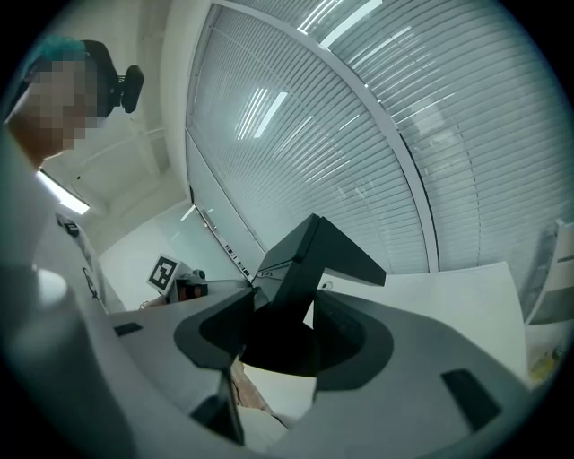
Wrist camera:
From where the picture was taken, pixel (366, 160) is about 0.36 m away.
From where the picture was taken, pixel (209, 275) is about 2.55 m away.
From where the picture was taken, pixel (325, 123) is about 0.37 m away.
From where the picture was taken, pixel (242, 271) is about 2.95 m away.
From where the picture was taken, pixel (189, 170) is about 1.53 m away.
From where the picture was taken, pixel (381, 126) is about 0.25 m away.
